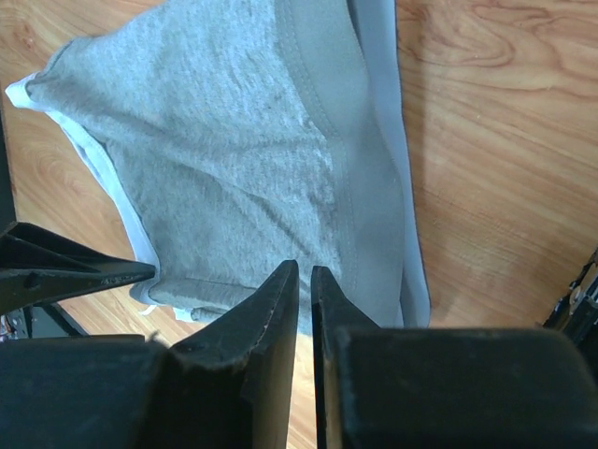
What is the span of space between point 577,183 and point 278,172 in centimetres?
11.6

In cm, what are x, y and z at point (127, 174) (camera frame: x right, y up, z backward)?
(-10.7, 3.1, -25.7)

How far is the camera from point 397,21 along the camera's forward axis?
0.457 feet

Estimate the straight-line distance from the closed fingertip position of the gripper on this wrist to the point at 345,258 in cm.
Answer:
2.2

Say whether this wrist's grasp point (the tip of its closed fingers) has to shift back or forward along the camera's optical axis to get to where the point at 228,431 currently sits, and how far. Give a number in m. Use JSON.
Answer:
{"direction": "back", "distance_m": 0.090}

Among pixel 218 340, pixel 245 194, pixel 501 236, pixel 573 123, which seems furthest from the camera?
pixel 245 194

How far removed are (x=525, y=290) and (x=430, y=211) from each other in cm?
4.5

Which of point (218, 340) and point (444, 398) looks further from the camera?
point (218, 340)

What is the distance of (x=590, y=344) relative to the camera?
0.101 metres

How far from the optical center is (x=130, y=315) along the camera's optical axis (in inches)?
13.77

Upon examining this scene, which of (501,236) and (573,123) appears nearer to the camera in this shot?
(573,123)

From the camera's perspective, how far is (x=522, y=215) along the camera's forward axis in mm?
136

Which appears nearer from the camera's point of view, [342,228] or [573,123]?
[573,123]

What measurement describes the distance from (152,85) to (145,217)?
0.085 m

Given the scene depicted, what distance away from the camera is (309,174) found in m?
0.175

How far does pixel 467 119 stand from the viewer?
0.136 meters

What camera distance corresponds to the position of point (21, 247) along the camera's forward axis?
8.68 inches

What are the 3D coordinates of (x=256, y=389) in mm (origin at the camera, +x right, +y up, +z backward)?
(-7, -28, -68)

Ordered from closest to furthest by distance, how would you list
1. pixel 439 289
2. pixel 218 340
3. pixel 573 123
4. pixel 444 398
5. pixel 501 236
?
pixel 444 398 → pixel 218 340 → pixel 573 123 → pixel 501 236 → pixel 439 289

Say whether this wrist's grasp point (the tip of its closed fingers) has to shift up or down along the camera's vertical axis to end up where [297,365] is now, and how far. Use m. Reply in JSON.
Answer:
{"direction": "down", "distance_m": 0.066}

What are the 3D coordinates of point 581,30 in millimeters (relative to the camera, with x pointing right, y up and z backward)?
(81, 56, -110)

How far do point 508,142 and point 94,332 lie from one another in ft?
1.365

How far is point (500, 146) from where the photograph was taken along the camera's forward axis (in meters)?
0.133

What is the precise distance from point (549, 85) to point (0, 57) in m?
0.388

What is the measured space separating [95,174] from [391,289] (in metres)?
0.218

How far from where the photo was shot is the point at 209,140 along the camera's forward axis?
20.7 centimetres

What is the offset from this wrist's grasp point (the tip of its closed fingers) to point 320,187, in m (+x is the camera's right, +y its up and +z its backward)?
(0.007, 0.033, -0.024)
